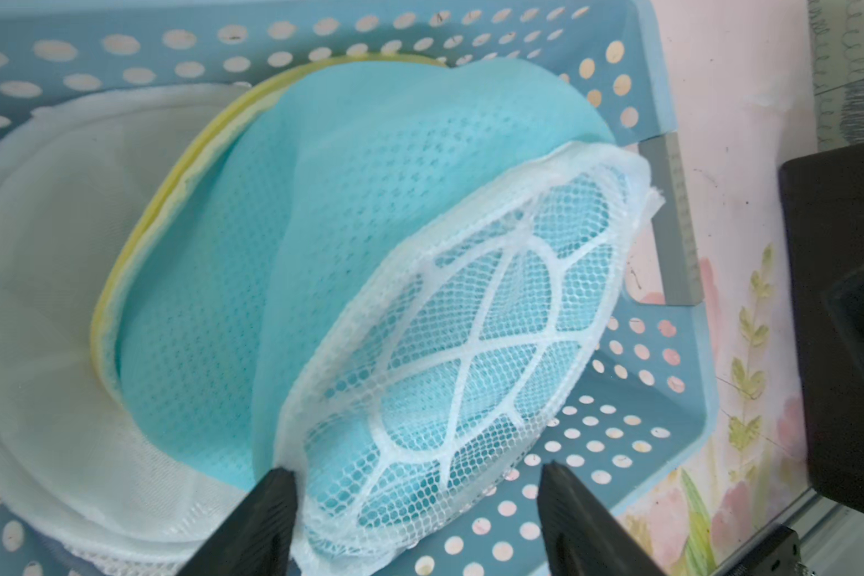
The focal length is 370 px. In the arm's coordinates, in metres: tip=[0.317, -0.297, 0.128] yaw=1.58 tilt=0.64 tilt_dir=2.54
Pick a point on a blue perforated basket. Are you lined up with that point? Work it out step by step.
Blue perforated basket: at (156, 35)
Spot straight below the gripper: (333, 387)
Gap right in the image ≈ -0.067 m
Gap up in the image ≈ 0.117 m
Image right, in the arm's axes = (cos(yaw), sin(yaw)) = (cos(1.58), sin(1.58)) = (-0.009, 1.000)
Image up, in the arm's axes = (-sin(yaw), cos(yaw)) = (-1.000, -0.009)
Move = gap right × image right + gap up × image up = -0.067 × (-0.009, 1.000) + 0.117 × (-1.000, -0.009) = (-0.116, -0.068) m
Target = tip + move = (0.317, -0.297) + (-0.116, -0.068) = (0.201, -0.365) m
Distance to move = √((-0.116)² + (-0.068)²) = 0.134 m
Lined up (within 0.02 m)? 0.134 ≥ 0.02, so no
